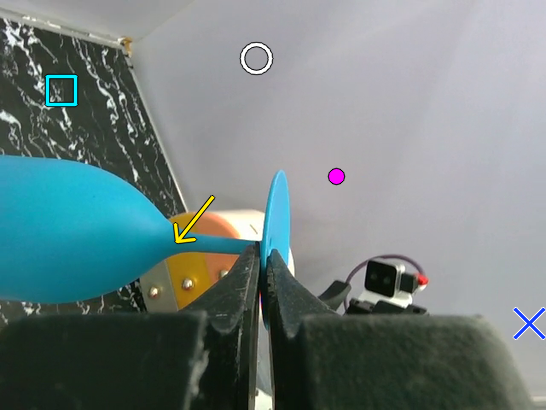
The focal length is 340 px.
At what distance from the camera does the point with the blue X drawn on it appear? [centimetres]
59.9
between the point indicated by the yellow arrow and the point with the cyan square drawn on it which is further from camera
point with the cyan square drawn on it
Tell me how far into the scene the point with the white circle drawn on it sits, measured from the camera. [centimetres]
71.0
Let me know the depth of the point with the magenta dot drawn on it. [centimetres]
68.7
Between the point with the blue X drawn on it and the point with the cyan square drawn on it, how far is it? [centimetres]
94.8
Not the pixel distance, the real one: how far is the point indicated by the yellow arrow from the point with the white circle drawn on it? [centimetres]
64.8
